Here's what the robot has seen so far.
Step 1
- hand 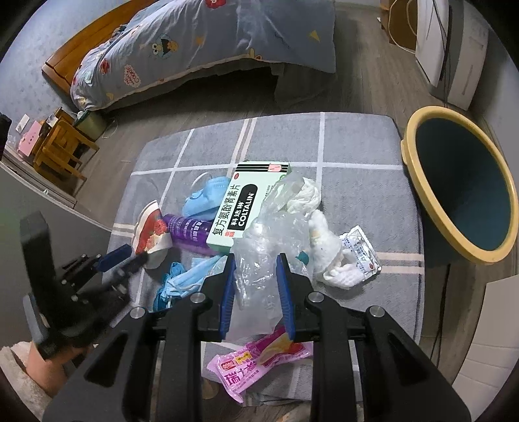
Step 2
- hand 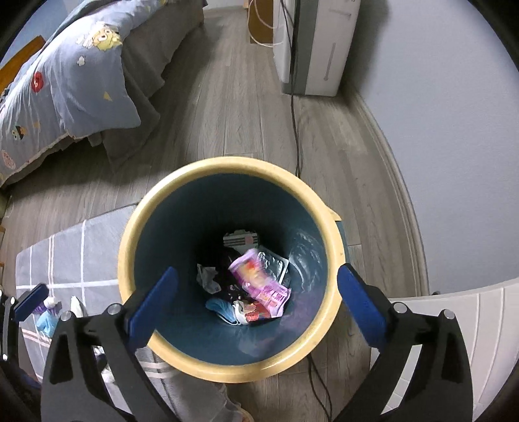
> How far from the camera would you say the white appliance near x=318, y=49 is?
Around 48.6cm
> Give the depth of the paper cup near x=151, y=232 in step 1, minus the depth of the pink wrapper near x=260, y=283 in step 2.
-8.5cm
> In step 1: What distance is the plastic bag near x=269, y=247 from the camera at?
Around 12.0cm
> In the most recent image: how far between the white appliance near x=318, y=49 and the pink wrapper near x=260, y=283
Around 72.6cm
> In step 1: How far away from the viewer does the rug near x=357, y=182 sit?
Around 22.8cm
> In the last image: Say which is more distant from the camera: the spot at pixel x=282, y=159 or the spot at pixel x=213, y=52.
The spot at pixel x=213, y=52
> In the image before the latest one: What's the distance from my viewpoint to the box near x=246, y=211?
Around 21.3cm
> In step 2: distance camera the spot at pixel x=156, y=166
Around 56.5cm
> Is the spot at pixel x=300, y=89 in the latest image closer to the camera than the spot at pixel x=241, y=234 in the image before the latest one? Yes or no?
No
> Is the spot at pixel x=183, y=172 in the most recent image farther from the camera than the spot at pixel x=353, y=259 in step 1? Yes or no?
Yes
